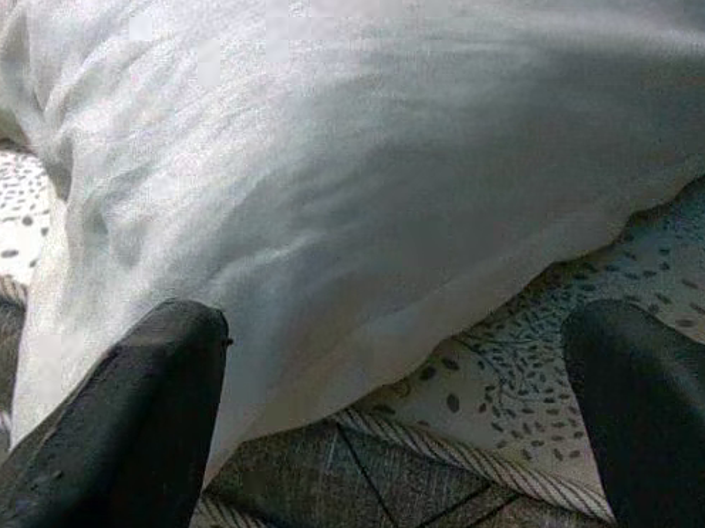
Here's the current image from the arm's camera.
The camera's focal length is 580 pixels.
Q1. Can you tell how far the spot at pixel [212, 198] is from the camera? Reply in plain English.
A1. The spot at pixel [212, 198] lies at roughly 133 millimetres from the camera.

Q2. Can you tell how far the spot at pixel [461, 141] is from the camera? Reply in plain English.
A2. The spot at pixel [461, 141] lies at roughly 145 millimetres from the camera.

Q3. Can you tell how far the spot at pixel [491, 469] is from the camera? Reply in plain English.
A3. The spot at pixel [491, 469] lies at roughly 191 millimetres from the camera.

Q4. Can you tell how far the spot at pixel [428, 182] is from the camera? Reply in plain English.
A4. The spot at pixel [428, 182] lies at roughly 144 millimetres from the camera.

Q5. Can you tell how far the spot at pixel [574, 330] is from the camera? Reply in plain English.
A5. The spot at pixel [574, 330] lies at roughly 102 millimetres from the camera.

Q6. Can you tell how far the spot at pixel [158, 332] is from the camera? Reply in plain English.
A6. The spot at pixel [158, 332] lies at roughly 82 millimetres from the camera.

